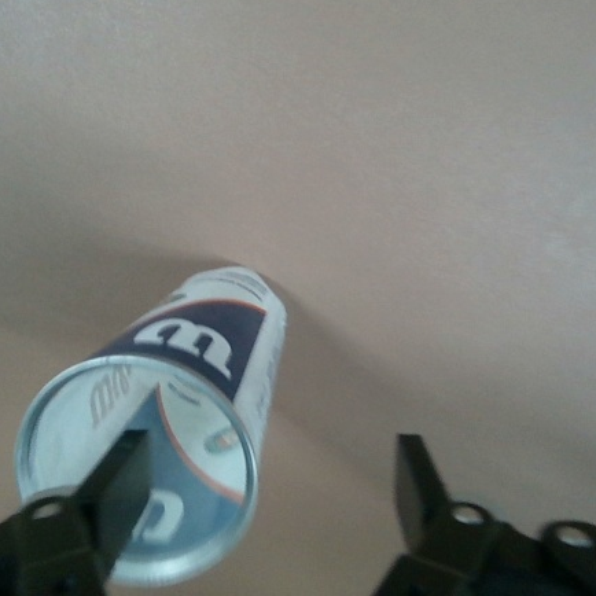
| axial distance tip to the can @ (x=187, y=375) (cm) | 0.8 |
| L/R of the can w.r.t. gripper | left |
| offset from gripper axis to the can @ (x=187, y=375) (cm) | 2.8 left; 2.9 up |
